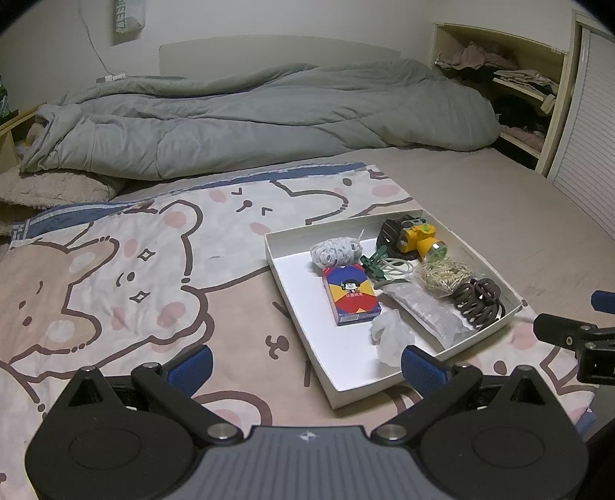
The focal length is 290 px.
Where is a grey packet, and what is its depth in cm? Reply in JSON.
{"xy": [430, 310], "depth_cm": 35.3}
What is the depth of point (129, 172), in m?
0.603
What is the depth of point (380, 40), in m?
1.021
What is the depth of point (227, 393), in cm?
29.1
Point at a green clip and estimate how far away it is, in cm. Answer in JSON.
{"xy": [375, 264], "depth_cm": 42.4}
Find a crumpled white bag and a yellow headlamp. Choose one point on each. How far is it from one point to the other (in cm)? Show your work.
Crumpled white bag: pixel (391, 335), depth ≈ 31.9 cm
Yellow headlamp: pixel (417, 237), depth ≈ 45.0 cm
Gap across the image ≈ 16.1 cm
Depth gap = 45.0 - 31.9 = 13.1 cm
Straight-line distance = sqrt(gap across the image^2 + depth gap^2) = sqrt(16.1^2 + 13.1^2) = 20.8 cm
